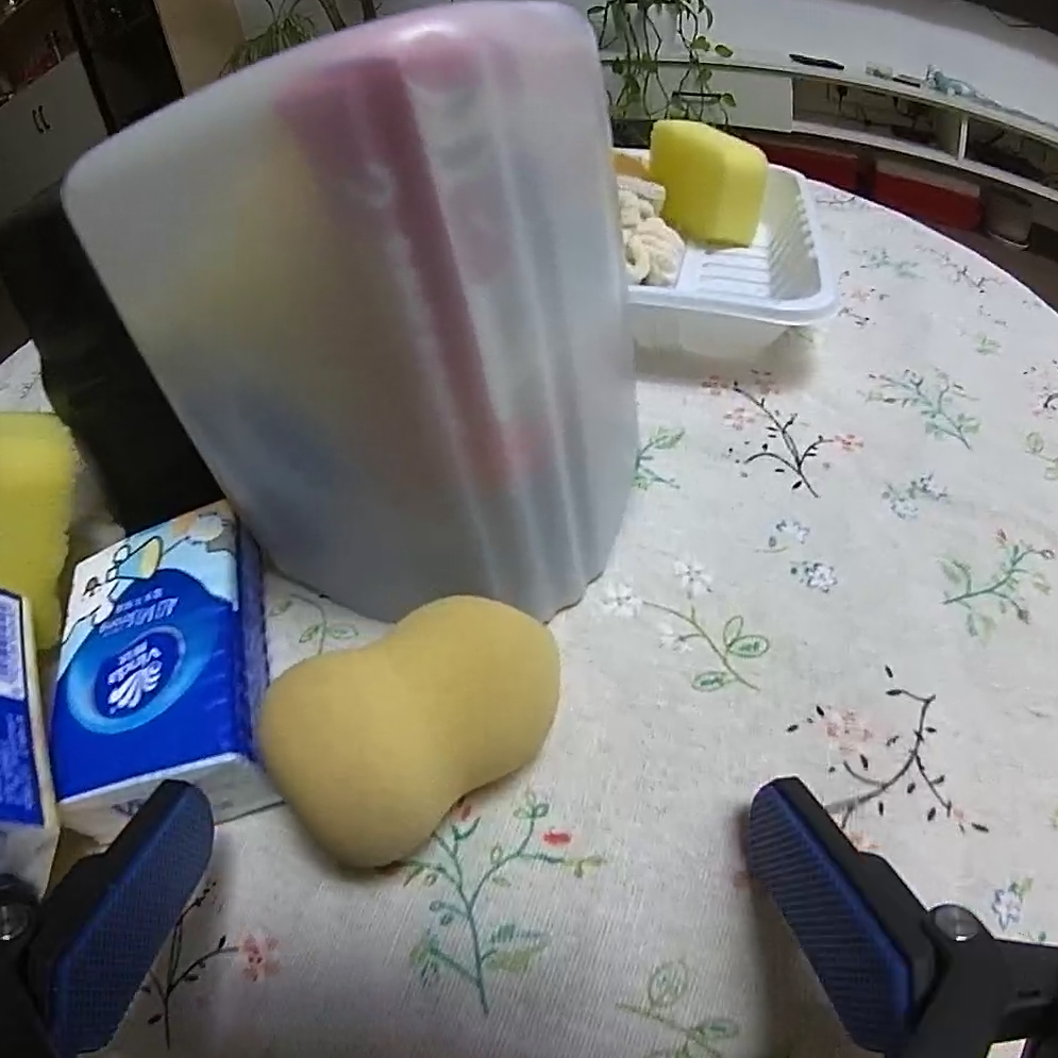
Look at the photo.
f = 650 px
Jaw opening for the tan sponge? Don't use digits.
Three centimetres.

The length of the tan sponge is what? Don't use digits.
Six centimetres.

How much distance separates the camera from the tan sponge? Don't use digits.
Ten centimetres.

